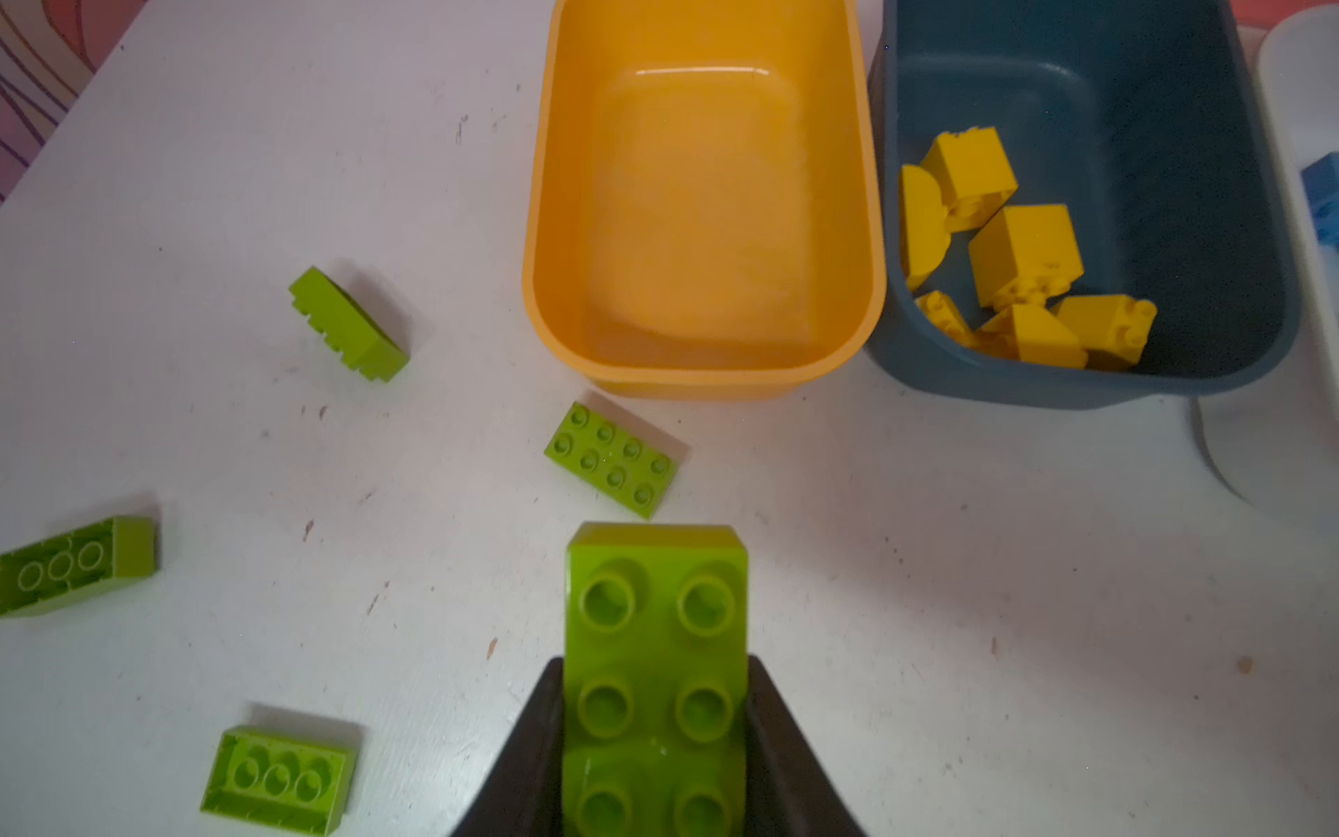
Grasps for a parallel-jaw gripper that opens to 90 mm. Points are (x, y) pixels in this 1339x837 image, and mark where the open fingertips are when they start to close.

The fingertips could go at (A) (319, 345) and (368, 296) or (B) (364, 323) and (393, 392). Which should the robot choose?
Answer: A

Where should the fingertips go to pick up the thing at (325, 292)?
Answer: [[328, 364], [386, 307]]

